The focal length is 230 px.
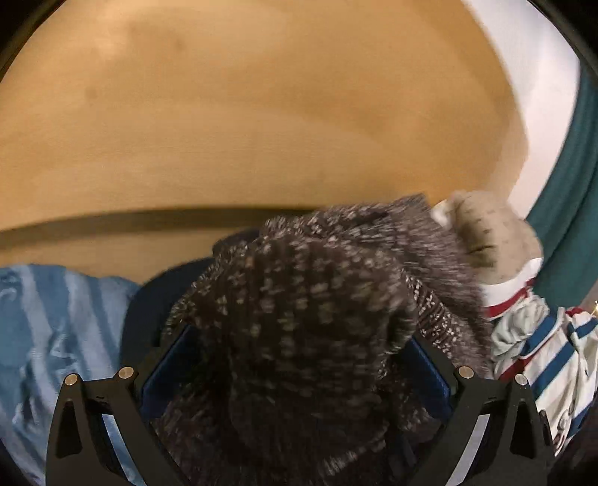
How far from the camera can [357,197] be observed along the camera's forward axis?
24.4 centimetres

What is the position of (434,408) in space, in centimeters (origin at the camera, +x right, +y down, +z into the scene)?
(5.1, 5.9, 5.9)

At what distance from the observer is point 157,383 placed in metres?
0.06

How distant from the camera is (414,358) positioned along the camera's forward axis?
0.08m

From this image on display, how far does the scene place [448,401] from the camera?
53 mm

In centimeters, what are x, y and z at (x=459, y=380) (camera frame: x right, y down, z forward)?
(5.6, 4.5, 5.6)

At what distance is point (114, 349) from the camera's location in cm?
14.4

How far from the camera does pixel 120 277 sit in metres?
0.19

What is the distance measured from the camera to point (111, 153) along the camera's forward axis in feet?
0.38

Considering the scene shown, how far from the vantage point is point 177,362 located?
0.254 feet

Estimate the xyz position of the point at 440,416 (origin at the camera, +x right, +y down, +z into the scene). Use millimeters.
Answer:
(51, 59, 54)

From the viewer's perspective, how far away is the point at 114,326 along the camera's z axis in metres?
0.16
